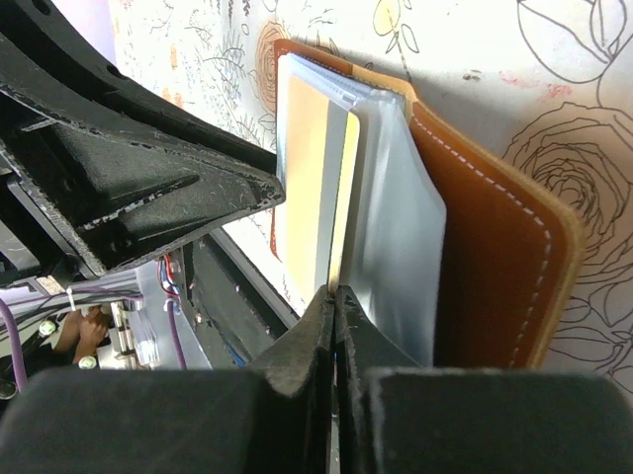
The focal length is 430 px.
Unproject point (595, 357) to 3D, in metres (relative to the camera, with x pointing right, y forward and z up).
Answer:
(0.061, 0.090, -0.027)

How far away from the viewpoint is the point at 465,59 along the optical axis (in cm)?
10.6

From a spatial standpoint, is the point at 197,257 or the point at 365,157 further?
the point at 197,257

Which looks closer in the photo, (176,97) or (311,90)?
(311,90)

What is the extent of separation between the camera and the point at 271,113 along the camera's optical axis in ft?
0.673

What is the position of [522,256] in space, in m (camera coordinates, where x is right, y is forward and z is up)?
(0.044, 0.088, -0.004)

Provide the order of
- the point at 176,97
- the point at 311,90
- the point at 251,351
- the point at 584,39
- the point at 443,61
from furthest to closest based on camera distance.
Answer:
the point at 176,97 → the point at 251,351 → the point at 311,90 → the point at 443,61 → the point at 584,39

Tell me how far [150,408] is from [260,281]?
0.231 m

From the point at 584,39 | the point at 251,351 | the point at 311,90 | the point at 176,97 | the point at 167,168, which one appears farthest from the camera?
the point at 176,97

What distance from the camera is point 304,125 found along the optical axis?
14.9 cm

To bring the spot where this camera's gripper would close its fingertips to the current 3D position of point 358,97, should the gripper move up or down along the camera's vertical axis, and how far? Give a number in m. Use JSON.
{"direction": "up", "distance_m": 0.060}

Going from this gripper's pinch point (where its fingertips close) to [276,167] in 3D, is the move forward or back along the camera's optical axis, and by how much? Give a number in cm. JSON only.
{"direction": "forward", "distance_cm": 4.1}

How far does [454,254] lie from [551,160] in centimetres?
3.1

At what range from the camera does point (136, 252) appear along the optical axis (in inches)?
7.10

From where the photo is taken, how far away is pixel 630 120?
3.02 inches

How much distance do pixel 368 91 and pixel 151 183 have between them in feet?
0.308

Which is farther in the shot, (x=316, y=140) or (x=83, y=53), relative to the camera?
(x=83, y=53)

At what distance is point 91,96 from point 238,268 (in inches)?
5.81

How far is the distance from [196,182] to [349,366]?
0.116 m

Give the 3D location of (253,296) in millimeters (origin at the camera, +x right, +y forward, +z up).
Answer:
(-40, 278, -39)

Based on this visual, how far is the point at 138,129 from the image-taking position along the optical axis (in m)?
0.158

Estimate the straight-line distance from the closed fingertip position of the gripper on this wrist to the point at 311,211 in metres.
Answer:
0.031

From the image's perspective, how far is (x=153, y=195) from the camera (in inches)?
6.62

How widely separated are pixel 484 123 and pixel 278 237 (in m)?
0.112

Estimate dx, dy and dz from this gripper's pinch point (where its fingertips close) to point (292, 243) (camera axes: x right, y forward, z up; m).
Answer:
(-0.017, 0.029, 0.017)

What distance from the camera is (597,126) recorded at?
3.22 inches

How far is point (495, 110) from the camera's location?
101 mm
